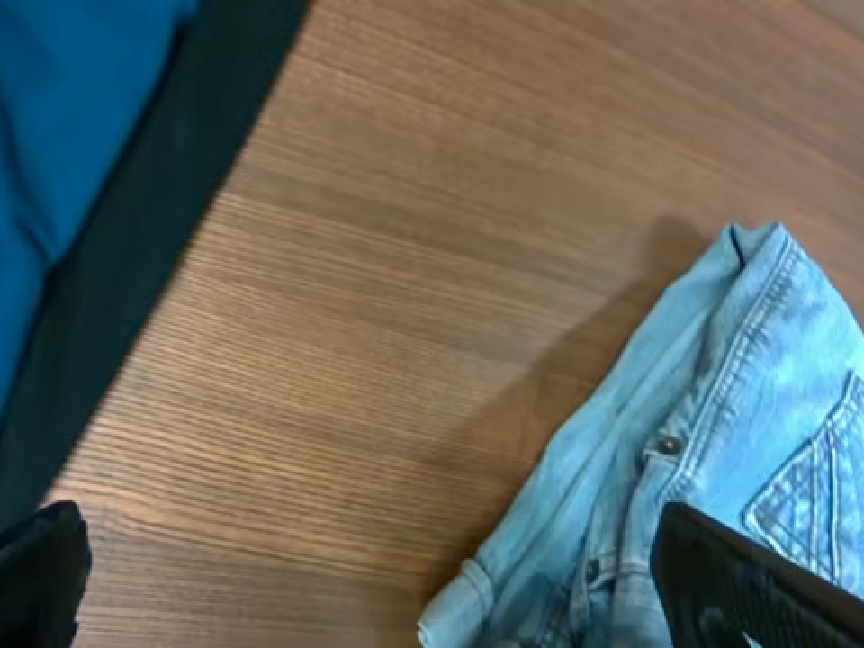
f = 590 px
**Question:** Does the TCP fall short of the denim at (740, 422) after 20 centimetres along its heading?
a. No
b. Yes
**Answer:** a

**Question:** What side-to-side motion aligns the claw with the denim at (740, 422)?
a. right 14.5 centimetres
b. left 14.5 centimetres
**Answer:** a

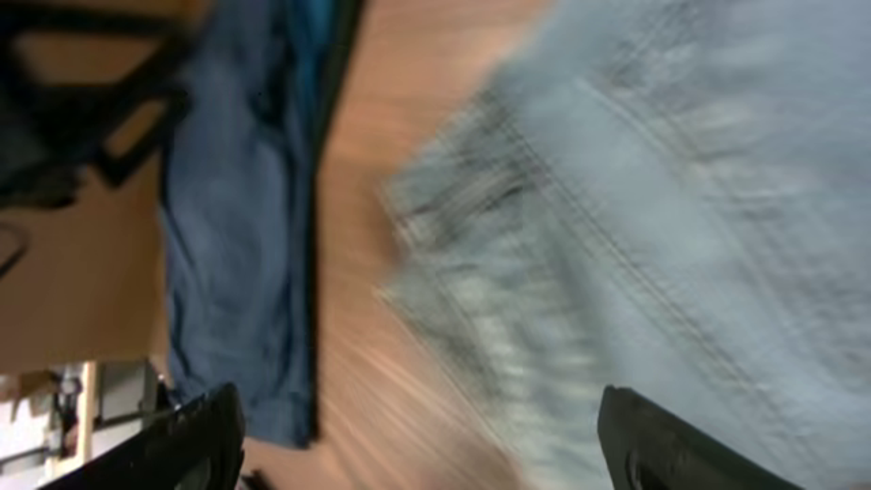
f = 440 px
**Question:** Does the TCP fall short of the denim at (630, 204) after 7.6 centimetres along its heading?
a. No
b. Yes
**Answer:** b

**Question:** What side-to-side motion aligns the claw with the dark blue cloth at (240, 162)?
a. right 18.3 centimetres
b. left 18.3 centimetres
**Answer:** b

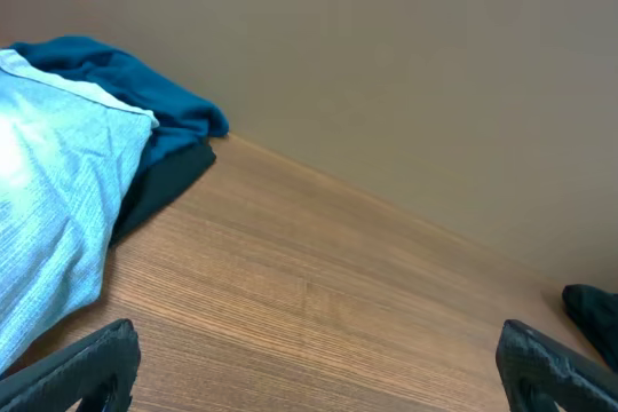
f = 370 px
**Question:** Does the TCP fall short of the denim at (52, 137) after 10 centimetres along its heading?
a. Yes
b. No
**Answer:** a

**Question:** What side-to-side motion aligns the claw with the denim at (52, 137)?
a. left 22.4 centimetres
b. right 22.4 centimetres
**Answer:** a

